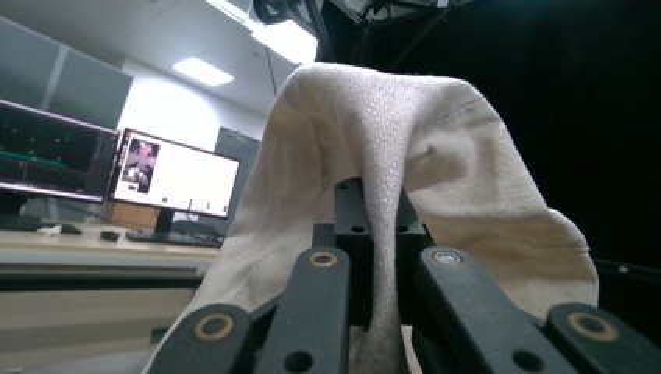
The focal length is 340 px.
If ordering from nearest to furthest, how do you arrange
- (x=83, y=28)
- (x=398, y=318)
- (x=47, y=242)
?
(x=398, y=318), (x=47, y=242), (x=83, y=28)

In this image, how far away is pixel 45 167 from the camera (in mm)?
1418

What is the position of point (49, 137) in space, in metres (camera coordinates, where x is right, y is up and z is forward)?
(-1.193, 0.209, 1.421)

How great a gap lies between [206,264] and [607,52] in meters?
1.461

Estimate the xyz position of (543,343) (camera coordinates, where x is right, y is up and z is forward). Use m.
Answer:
(0.031, -0.023, 0.049)

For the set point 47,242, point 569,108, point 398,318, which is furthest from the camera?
point 47,242

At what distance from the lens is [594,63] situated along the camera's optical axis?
2.185 feet

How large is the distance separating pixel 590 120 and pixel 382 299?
0.785m

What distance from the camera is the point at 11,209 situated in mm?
1398

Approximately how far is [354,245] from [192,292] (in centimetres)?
165.9

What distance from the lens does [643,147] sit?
0.604m

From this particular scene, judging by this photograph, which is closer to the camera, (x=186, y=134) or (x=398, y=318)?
(x=398, y=318)

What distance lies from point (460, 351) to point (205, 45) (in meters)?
4.632

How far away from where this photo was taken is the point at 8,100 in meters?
1.477

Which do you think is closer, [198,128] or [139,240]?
[139,240]

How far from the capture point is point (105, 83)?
1736 millimetres

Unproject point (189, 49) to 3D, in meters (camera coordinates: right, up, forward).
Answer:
(-1.719, 1.681, 4.091)

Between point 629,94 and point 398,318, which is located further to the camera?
point 629,94

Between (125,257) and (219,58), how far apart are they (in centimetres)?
366.5

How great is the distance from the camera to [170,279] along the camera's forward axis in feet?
3.887

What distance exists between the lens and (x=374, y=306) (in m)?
0.082

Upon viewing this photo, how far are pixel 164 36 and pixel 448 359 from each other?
4.593m

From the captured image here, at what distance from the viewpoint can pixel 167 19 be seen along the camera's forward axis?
3605 millimetres
